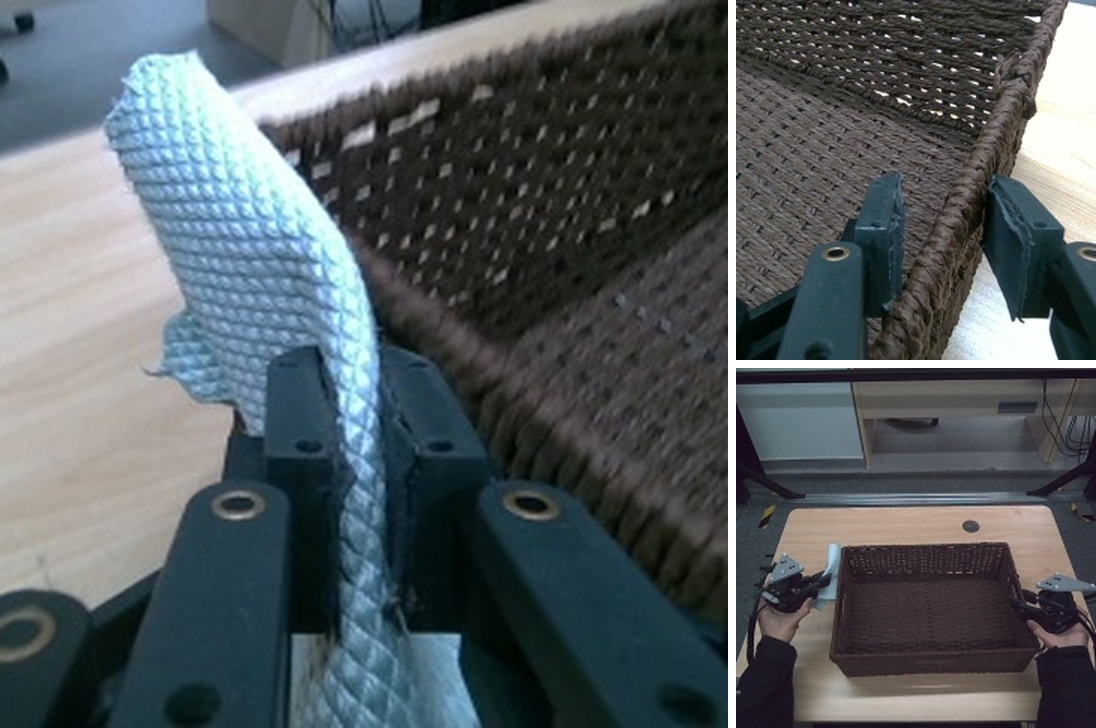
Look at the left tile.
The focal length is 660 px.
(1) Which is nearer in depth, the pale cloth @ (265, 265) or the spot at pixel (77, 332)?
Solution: The pale cloth @ (265, 265)
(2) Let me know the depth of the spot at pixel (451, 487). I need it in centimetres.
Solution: 7.8 centimetres
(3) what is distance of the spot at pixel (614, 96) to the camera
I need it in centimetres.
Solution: 26.9 centimetres
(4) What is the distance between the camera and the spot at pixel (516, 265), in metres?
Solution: 0.305 metres
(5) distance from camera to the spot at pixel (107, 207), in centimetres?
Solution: 34.0 centimetres
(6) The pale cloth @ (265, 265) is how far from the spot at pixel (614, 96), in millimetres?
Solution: 216 millimetres
